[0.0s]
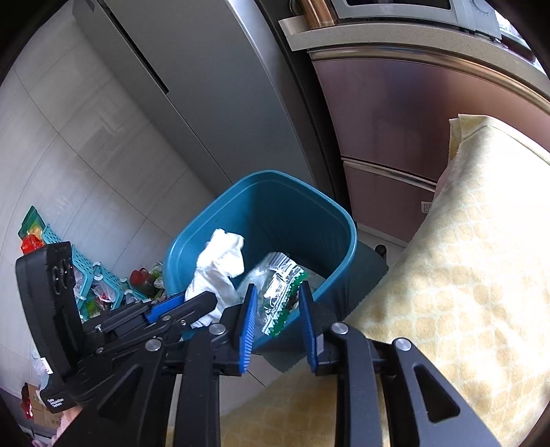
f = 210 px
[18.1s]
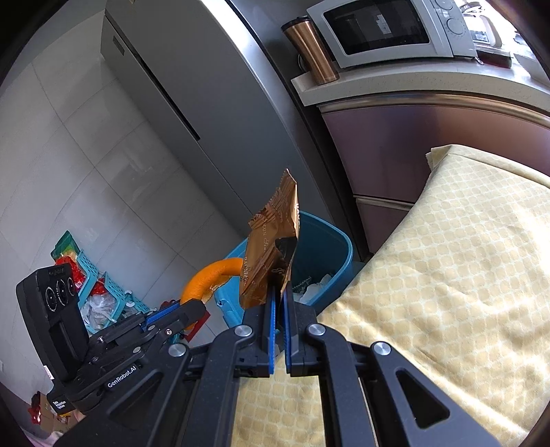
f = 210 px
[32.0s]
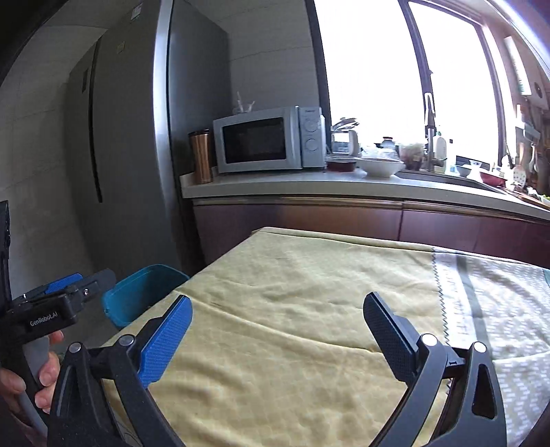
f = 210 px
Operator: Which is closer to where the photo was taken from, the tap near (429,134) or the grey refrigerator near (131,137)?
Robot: grey refrigerator
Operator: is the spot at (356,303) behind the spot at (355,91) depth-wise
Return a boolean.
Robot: False
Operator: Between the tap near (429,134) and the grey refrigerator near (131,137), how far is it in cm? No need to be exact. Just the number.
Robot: 135
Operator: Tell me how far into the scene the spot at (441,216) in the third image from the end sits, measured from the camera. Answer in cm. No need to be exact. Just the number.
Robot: 10
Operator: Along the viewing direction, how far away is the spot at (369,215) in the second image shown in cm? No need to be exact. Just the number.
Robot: 68
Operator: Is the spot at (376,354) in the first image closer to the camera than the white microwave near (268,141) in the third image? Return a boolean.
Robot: True
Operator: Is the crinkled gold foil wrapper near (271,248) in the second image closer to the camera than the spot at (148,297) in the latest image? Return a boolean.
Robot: True
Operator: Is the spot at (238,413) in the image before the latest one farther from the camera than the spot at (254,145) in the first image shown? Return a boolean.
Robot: False
